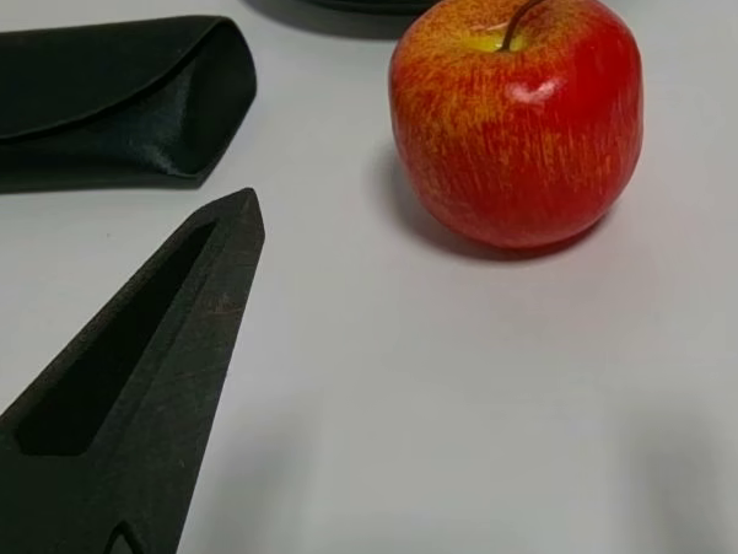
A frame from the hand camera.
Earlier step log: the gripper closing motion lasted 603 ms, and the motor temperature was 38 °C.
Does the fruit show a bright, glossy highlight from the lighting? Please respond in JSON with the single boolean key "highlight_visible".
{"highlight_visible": true}
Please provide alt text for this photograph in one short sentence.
An apple and a black case rest on a pale surface, with a dark pointed gripper finger at the lower left.
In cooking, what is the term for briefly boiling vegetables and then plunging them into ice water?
Blanching
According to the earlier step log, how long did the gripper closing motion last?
603 ms
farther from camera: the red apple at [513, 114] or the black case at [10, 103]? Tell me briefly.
Looks like the black case.
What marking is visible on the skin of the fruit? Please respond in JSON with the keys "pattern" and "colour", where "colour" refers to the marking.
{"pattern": "streaks", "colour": "yellow"}
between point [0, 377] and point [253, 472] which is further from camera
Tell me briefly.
Point [0, 377] is the more distant one.
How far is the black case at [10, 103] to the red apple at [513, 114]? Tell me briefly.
Roughly 203 millimetres in a straight line.
